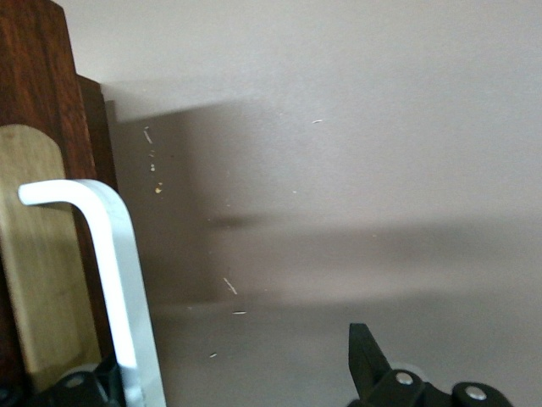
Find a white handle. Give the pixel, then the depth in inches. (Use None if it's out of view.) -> (111,280), 4.4 inches
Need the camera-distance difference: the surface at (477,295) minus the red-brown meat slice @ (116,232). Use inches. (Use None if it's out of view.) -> None
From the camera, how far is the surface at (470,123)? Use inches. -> About 8.9 inches from the camera.
